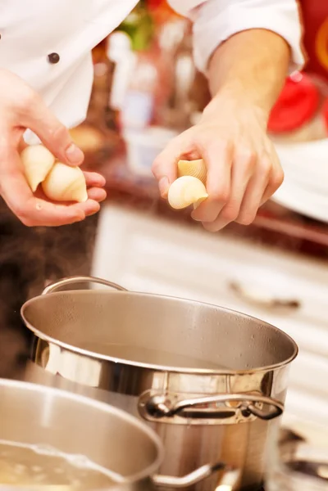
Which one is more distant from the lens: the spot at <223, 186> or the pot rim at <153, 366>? spot at <223, 186>
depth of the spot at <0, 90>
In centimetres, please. 120
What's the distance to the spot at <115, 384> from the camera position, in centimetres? 105
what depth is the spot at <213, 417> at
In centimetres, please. 105
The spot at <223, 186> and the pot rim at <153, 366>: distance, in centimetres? 34
